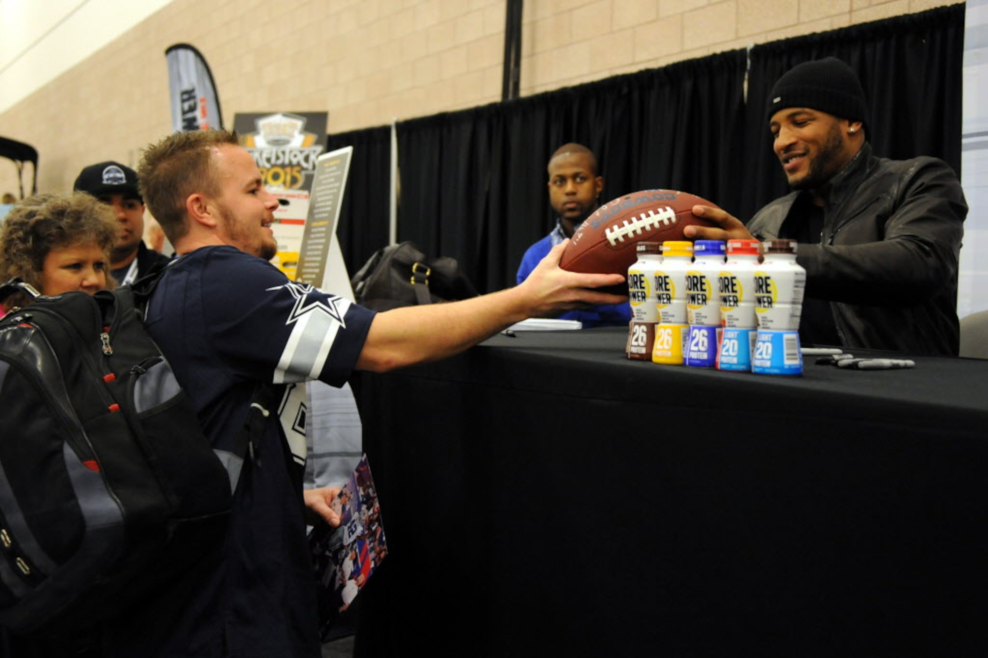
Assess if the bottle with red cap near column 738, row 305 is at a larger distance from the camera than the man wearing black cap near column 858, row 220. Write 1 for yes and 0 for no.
0
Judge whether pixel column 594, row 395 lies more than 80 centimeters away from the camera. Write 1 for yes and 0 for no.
1
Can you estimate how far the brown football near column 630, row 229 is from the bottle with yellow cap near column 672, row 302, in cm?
26.1
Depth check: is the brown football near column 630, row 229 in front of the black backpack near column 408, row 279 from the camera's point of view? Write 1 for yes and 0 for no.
1
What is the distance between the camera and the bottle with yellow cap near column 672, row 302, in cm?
184.6
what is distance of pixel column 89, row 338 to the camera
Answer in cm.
185.8
